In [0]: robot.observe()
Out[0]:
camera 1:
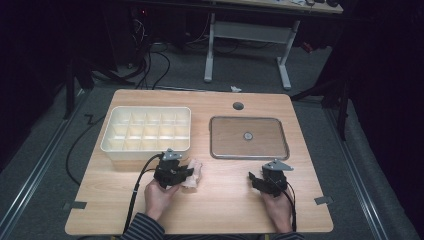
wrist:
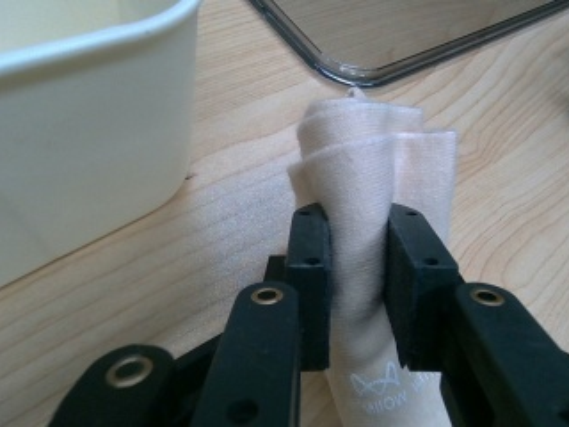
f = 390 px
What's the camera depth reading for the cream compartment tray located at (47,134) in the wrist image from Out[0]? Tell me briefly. Approximately 81 mm.
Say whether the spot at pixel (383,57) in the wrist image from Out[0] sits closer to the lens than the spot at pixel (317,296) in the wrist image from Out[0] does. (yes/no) no
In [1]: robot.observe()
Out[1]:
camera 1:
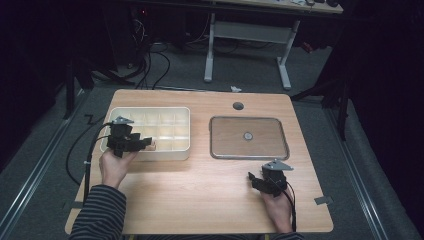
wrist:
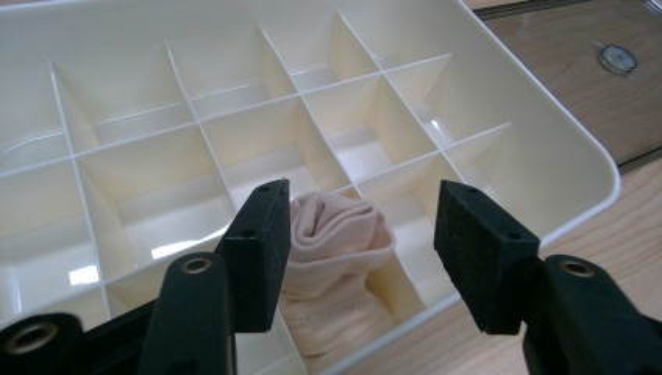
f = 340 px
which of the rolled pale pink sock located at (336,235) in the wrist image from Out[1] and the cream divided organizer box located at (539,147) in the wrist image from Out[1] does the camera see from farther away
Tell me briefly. Farther: the cream divided organizer box
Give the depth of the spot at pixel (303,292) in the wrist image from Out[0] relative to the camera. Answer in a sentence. That's 75 mm.
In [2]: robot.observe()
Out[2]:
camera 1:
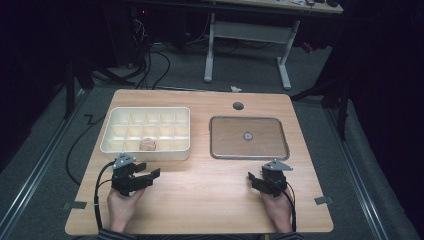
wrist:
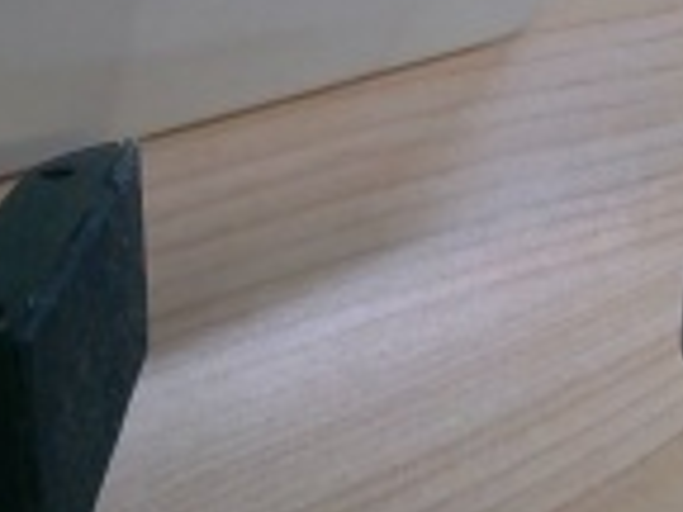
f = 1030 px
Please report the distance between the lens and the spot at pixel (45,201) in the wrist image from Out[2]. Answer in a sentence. It's about 87 mm away.
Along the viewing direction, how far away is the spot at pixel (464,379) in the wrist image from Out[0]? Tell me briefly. Depth: 64 mm.
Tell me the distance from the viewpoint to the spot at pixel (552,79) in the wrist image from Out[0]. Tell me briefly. Estimated at 233 mm.
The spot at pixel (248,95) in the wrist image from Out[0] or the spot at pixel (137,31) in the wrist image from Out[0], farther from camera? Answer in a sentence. The spot at pixel (248,95) in the wrist image from Out[0] is further.
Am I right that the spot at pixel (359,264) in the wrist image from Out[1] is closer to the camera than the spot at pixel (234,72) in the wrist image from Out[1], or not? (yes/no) yes
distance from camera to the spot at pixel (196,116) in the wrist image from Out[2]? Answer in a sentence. The spot at pixel (196,116) in the wrist image from Out[2] sits about 185 mm away.
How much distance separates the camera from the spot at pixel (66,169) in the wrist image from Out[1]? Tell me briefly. 160 mm.
